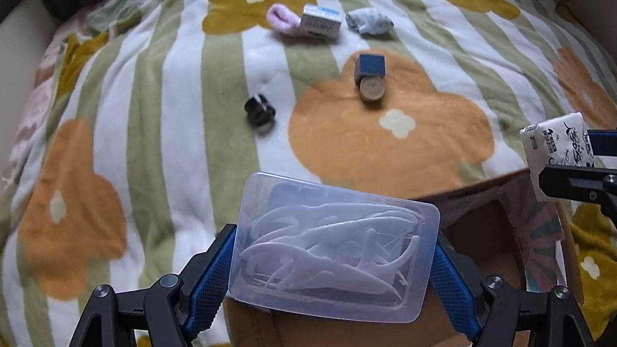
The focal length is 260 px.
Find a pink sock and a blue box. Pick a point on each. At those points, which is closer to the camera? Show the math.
Pink sock: pixel (281, 18), depth ≈ 40.1 cm
Blue box: pixel (369, 64), depth ≈ 35.1 cm
Depths: 35.1 < 40.1
Answer: blue box
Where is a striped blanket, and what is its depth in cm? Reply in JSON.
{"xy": [144, 151], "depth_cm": 30.0}
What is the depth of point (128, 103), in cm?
31.5
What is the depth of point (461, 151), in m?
0.32
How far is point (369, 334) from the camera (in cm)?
22.7
